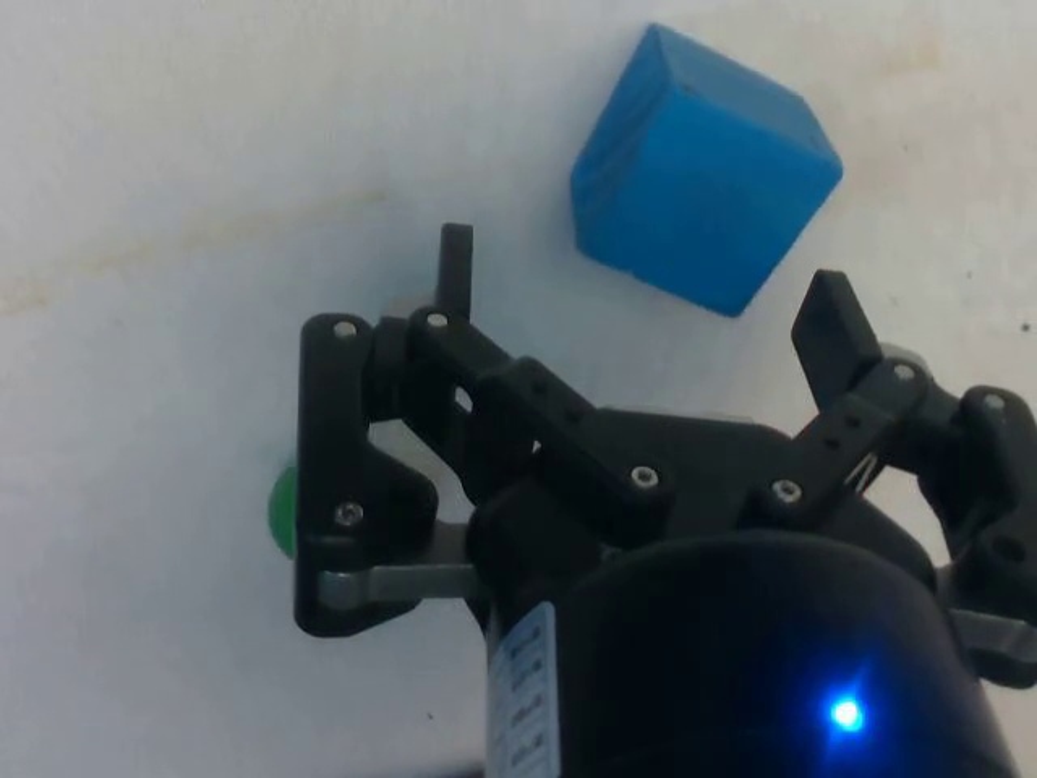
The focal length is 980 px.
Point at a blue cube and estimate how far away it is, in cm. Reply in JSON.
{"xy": [707, 162], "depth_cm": 23.5}
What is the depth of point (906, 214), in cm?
30.5
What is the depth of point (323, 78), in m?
0.280
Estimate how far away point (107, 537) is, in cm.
38.4
